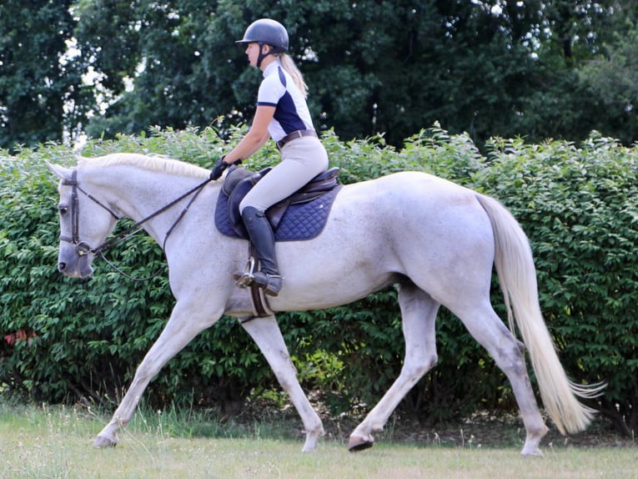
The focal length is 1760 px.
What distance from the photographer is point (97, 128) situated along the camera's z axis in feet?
165

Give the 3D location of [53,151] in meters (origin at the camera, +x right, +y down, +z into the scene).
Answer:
(-2.72, -0.90, 18.05)

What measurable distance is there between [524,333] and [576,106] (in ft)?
114

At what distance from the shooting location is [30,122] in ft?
193

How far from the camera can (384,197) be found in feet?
42.1

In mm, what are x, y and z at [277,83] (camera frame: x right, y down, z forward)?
(-298, -1112, 12578)

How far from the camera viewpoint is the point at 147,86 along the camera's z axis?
50968 mm

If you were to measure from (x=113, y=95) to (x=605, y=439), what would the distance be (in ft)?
160

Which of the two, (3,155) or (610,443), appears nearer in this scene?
(610,443)

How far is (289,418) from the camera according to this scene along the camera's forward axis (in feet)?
58.2

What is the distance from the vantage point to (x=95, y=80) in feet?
204

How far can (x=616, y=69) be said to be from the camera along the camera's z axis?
43.4 meters

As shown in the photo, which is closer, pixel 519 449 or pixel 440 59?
pixel 519 449

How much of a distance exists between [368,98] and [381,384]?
3305 cm

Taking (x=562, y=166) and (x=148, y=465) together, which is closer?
(x=148, y=465)

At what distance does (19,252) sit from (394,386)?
5221 millimetres

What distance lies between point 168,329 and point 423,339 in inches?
77.8

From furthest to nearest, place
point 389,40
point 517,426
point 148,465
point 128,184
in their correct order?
point 389,40 → point 517,426 → point 128,184 → point 148,465

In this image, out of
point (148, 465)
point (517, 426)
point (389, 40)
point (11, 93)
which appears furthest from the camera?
point (11, 93)

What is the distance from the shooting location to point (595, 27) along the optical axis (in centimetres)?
4953

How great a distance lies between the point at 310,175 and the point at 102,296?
4.36 m

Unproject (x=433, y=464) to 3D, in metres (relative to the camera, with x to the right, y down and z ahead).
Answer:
(0.78, 1.54, 12.08)

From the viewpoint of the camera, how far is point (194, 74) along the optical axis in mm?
47405
